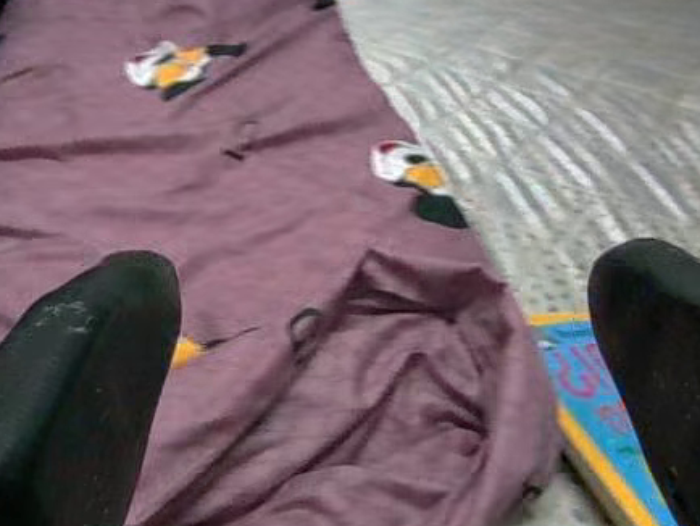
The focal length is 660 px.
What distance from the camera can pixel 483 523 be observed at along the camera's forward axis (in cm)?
27.6

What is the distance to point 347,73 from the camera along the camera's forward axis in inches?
27.59

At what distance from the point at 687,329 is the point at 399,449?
272mm

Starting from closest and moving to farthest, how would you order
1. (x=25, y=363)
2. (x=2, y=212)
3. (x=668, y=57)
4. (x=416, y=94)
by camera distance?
(x=25, y=363), (x=2, y=212), (x=416, y=94), (x=668, y=57)

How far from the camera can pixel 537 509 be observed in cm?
33.8

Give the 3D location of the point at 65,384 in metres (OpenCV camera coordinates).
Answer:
(-0.028, 0.012, 0.064)

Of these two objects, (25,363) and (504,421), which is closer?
(25,363)

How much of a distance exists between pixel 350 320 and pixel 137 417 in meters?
0.27

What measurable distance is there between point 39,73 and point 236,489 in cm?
54.0

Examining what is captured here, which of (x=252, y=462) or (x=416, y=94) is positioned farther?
(x=416, y=94)

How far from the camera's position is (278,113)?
61.5 centimetres

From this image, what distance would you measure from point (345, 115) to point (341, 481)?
0.39 m

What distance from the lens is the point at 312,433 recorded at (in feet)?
1.05

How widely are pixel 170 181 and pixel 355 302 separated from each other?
228 millimetres

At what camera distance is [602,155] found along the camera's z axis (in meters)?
0.65

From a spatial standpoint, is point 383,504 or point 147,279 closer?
point 147,279

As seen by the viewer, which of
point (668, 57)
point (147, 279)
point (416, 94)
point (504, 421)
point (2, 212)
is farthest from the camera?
point (668, 57)

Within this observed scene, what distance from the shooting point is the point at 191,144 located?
557 mm

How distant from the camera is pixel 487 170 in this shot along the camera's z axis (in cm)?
61.6

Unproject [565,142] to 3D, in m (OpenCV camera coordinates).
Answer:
(0.220, -0.124, 0.669)

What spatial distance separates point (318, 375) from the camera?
335 mm

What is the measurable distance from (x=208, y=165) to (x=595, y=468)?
363mm

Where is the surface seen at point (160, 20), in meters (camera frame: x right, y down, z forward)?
(-0.226, -0.289, 0.768)
